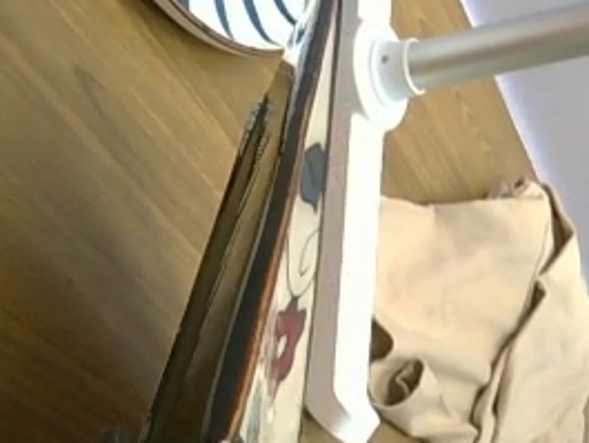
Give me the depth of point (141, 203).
33.8cm
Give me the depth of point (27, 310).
28.4cm
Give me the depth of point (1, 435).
26.8cm
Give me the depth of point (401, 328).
48.2cm
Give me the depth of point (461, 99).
62.5cm
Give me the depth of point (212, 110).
38.2cm
